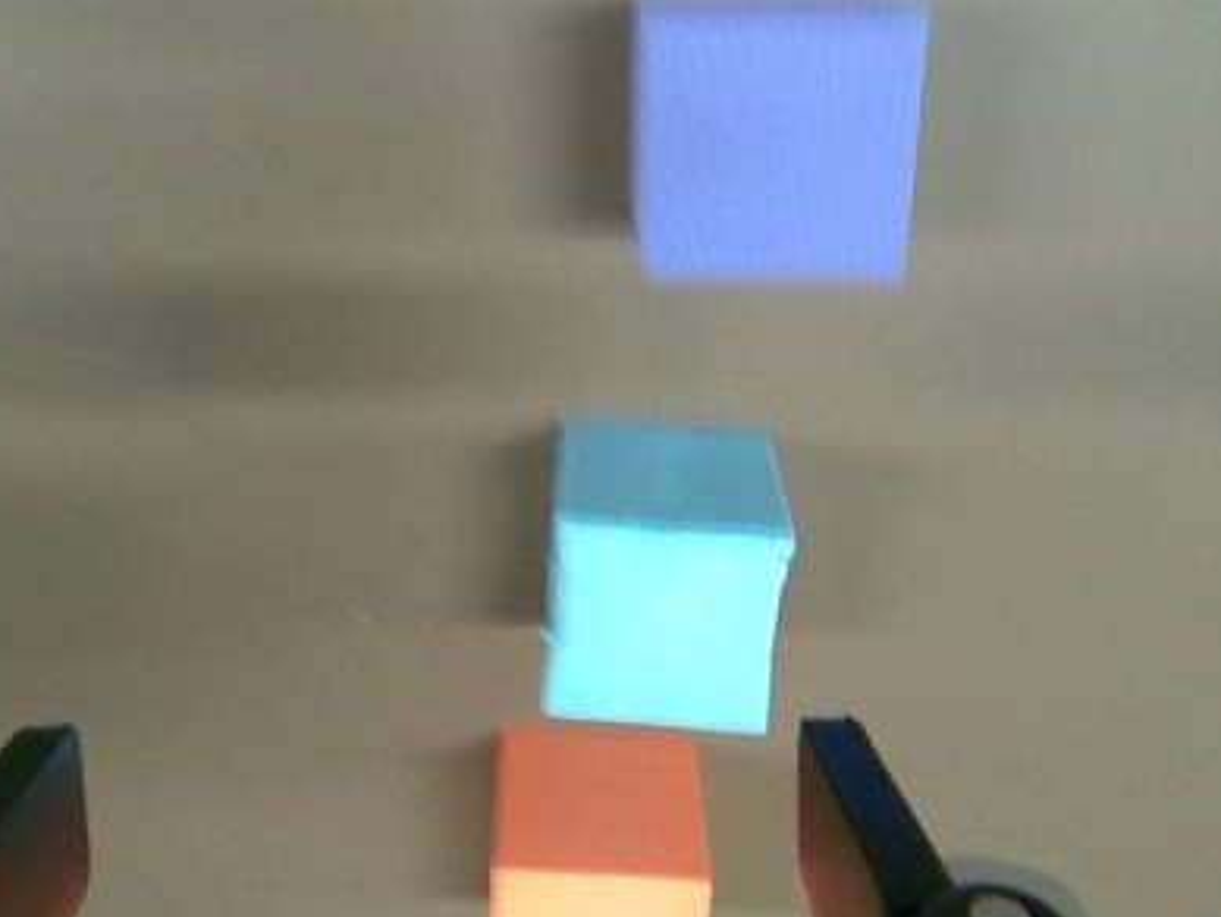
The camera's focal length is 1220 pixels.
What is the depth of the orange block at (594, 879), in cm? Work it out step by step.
Actual size ≈ 6.6 cm
Opposite edges: (490, 875), (713, 884)
Size in the image = sqrt((713 - 490)^2 + (884 - 875)^2) = 223 px
Distance from the camera = focal length * actual size / size in the image = 1220 * 6.6 / 223 = 36.1 cm
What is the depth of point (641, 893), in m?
0.356
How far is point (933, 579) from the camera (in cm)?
37.5
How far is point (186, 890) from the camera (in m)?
0.435
